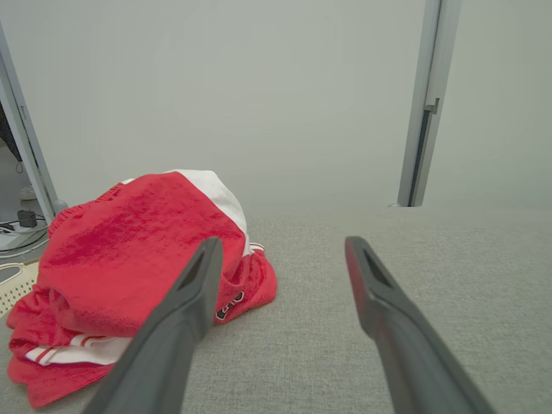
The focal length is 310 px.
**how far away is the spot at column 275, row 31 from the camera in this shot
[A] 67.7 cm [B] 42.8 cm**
[A] 67.7 cm

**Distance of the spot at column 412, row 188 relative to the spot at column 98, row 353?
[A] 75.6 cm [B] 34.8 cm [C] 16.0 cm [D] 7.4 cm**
[A] 75.6 cm

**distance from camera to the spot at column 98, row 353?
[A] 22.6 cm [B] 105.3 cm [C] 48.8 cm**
[A] 22.6 cm

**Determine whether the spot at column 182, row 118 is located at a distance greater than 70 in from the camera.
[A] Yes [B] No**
[B] No

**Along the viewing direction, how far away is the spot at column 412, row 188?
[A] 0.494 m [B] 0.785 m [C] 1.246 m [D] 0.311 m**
[B] 0.785 m

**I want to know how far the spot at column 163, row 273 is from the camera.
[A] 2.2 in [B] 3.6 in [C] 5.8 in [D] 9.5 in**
[D] 9.5 in

